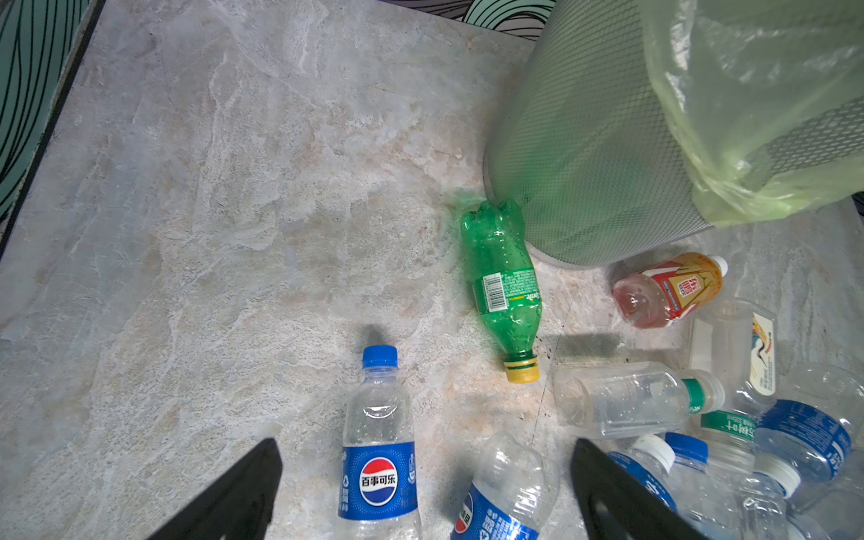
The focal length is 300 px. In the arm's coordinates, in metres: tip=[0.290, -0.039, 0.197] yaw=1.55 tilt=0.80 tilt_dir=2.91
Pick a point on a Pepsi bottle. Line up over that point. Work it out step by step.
Pepsi bottle: pixel (378, 467)
Spot straight below the gripper: (383, 412)
Offset right in the image ≈ -0.002 m
Offset up in the image ≈ -0.032 m
Image right, in the arm's axes = (cos(yaw), sin(yaw)) = (cos(1.55), sin(1.55)) = (0.021, 1.000)
Image up, in the arm's axes = (-sin(yaw), cos(yaw)) = (-1.000, 0.021)
Move = offset right × image right + offset up × image up = -0.002 × (0.021, 1.000) + (-0.032) × (-1.000, 0.021) = (0.032, -0.003) m
Goal = tip + move = (0.290, -0.039) + (0.032, -0.003) = (0.322, -0.042) m
Length of the move = √(0.032² + (-0.003)²) = 0.032 m
Lined up before moving (within 0.02 m)? 0.032 ≥ 0.02, so no
